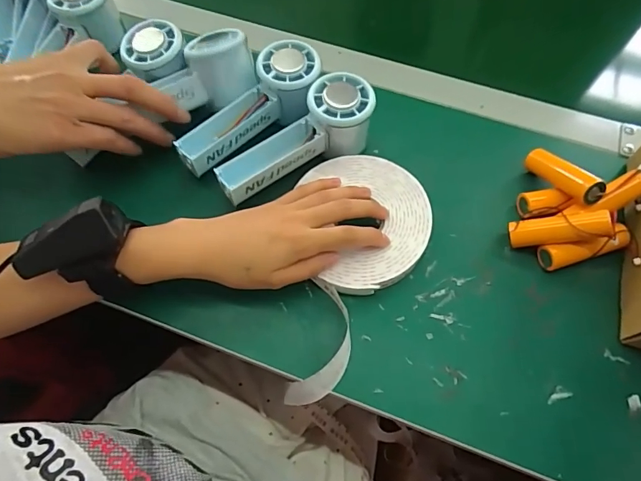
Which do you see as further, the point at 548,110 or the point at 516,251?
the point at 548,110

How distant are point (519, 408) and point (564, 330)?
0.247 feet

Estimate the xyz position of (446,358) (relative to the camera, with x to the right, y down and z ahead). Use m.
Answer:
(0.098, 0.091, 0.334)

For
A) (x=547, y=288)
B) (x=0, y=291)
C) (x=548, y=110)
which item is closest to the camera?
(x=0, y=291)

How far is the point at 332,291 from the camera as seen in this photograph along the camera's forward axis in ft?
1.136

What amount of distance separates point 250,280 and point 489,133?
279mm

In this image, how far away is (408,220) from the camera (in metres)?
0.361

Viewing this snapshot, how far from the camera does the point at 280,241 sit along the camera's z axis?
1.042 ft

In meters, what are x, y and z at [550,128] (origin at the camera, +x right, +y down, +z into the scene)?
(0.229, -0.111, 0.430)

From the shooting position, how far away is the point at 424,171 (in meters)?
0.408

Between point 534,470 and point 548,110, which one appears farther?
point 548,110

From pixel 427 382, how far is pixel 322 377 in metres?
0.079

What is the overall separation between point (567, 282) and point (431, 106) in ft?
0.694

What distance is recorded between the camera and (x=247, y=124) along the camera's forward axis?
387 mm

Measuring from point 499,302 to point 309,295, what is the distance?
0.510 feet

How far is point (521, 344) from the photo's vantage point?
1.112 ft

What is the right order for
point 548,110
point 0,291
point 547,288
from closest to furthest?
point 0,291 < point 547,288 < point 548,110

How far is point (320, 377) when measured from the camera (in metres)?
0.321

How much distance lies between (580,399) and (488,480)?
2.151ft

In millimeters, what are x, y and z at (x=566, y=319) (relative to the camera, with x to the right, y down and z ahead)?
(198, 63, 348)

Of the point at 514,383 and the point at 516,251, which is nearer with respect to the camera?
the point at 514,383

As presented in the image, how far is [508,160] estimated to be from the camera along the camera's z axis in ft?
1.348

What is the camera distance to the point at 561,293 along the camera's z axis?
356mm
